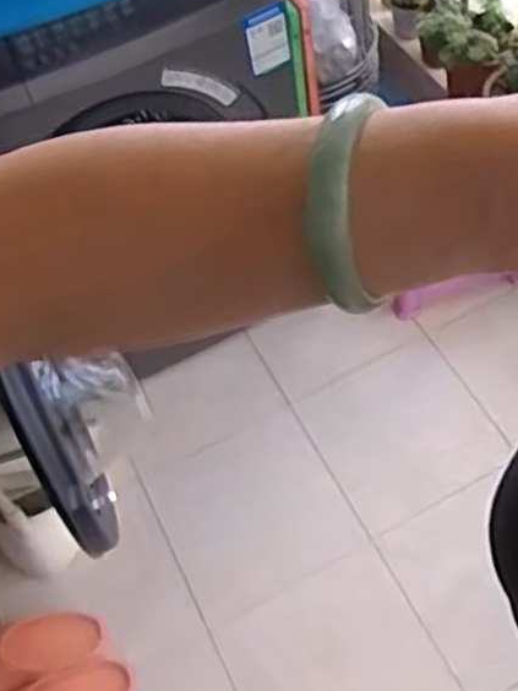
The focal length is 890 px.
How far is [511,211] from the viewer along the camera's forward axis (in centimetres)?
23.2

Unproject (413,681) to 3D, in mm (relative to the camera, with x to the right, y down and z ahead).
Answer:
(235, 501, 1371)

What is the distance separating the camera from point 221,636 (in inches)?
57.91

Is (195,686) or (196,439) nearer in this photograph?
(195,686)

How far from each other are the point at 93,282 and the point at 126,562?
1324mm

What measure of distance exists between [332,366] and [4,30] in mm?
886

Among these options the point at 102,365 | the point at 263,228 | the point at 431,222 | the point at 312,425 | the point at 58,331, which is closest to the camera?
the point at 431,222

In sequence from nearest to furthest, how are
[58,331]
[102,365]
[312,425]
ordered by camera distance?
[58,331], [102,365], [312,425]

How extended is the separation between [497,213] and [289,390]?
4.811 ft

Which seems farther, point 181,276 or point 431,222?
point 181,276

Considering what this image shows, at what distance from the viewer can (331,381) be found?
5.590ft

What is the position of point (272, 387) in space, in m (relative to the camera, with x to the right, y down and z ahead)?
(0.029, 0.076, 1.688)

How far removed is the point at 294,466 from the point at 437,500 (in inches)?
10.33

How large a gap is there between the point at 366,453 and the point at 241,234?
135.9 centimetres

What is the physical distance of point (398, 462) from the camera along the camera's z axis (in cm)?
156.9

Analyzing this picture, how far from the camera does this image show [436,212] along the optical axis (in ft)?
0.786

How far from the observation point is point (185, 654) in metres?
1.467

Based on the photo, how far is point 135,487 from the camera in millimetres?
1615

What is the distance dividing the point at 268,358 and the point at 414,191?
59.35 inches

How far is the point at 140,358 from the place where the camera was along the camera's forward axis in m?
1.723

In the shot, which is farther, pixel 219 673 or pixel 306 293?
pixel 219 673

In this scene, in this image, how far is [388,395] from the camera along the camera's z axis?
1.659 meters

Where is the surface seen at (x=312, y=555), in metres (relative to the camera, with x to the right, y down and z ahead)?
(0.094, 0.347, 1.517)
